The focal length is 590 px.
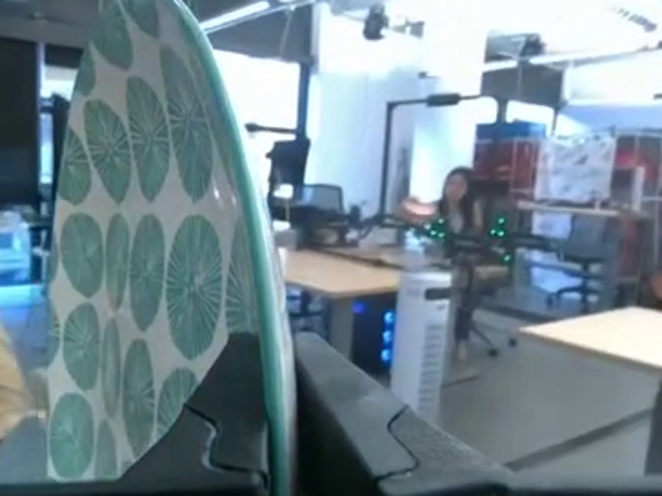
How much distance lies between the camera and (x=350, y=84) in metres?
5.433

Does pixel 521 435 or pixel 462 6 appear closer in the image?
pixel 521 435

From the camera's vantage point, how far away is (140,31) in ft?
0.485

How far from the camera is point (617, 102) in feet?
17.124

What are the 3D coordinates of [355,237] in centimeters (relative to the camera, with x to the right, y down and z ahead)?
(15.0, -7.4, 415.9)

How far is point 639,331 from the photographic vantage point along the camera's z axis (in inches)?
76.50

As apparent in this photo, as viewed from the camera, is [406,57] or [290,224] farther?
[406,57]

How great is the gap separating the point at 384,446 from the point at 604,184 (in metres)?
5.652

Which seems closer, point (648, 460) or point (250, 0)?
point (648, 460)

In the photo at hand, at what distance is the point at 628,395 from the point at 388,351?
1.431m

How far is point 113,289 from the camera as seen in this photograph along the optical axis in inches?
6.46

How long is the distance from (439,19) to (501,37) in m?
0.551

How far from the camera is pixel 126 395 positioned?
0.504 ft

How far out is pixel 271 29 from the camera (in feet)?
17.257

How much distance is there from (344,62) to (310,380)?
5.570 metres

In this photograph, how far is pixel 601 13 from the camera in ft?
16.949

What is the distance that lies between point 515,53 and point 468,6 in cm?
57.9

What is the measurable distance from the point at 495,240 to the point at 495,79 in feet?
6.870

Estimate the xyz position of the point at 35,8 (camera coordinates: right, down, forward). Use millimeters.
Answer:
(-2271, -1857, 4280)

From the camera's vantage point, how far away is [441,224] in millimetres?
3733

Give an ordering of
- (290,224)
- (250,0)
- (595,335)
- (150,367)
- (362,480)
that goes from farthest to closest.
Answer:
1. (250,0)
2. (290,224)
3. (595,335)
4. (150,367)
5. (362,480)

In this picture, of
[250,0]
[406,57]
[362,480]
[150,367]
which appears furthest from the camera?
[406,57]

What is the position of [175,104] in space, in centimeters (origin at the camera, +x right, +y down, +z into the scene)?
(-3.8, -3.5, 14.2)
